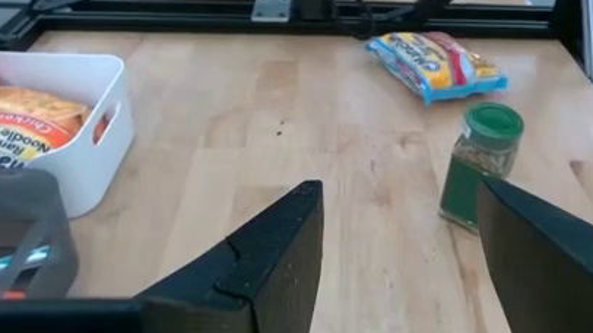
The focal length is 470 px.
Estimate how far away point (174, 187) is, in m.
0.429
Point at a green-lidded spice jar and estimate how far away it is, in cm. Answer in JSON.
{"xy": [492, 123], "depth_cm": 35.4}
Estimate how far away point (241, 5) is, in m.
0.683
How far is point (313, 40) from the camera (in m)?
0.648
